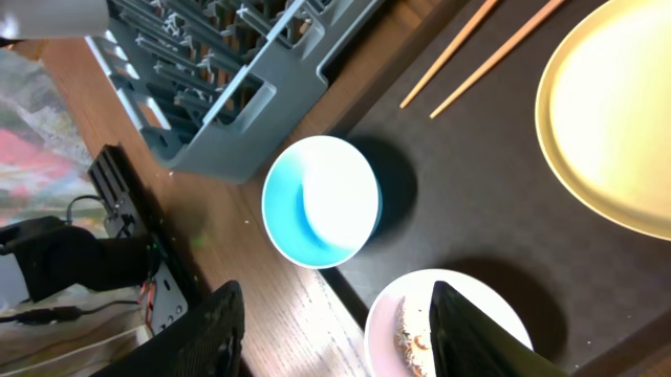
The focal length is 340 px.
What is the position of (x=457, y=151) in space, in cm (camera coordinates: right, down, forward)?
(11.1, -3.2, 30.2)

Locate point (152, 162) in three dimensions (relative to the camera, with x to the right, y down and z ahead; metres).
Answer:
(-0.262, -0.035, 0.494)

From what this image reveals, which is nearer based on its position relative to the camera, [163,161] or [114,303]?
[163,161]

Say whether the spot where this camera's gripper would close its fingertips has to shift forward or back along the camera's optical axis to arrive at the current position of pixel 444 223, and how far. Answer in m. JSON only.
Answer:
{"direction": "forward", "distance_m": 0.207}

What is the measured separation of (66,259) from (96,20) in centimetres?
24.4

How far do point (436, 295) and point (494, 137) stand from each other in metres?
0.239

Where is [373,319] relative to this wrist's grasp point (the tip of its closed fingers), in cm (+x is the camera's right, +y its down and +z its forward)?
(3.4, 7.6, 18.7)

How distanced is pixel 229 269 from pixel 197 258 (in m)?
0.055

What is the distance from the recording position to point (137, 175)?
1.662 ft

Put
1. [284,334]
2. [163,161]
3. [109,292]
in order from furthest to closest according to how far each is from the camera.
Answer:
[109,292] > [284,334] > [163,161]

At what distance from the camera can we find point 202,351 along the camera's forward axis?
2.70 inches

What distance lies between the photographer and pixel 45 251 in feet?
1.067

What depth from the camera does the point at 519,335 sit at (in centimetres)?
23.1

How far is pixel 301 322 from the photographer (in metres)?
0.361

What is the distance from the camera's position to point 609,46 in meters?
0.255

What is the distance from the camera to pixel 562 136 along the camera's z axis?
0.264 metres

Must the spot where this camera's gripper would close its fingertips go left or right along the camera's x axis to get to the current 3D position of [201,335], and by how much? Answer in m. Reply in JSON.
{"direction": "left", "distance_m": 0.026}

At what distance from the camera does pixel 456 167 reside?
11.84 inches

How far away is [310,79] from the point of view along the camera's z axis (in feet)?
1.129

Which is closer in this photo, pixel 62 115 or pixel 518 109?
pixel 518 109

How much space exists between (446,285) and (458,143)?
23.7 cm

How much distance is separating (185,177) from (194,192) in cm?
2.8

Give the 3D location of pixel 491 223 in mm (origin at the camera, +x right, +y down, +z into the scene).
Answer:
(133, 31, 285)

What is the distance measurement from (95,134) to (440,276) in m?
0.593

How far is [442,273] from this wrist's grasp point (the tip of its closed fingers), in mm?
184

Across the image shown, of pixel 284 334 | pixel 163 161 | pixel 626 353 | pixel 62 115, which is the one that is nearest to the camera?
pixel 626 353
